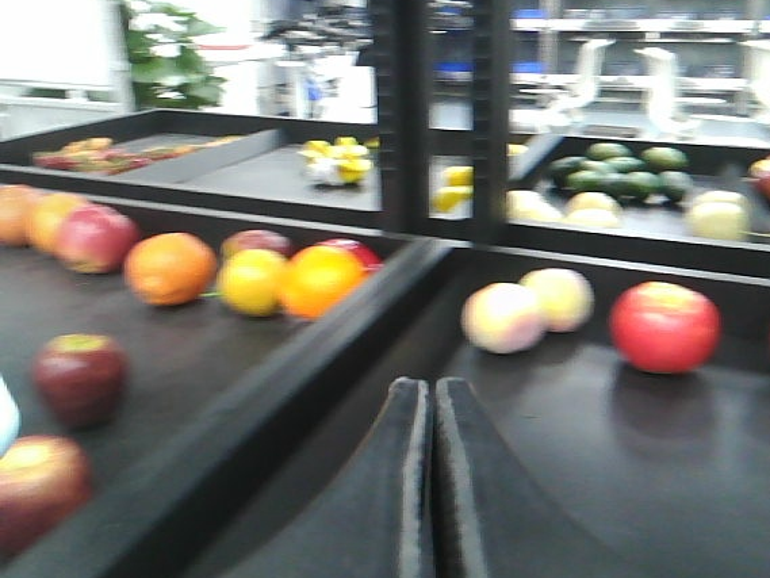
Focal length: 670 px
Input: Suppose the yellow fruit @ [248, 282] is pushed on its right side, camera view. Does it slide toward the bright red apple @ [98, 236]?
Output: yes
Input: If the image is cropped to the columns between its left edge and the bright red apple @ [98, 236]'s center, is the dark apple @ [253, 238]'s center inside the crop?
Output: no
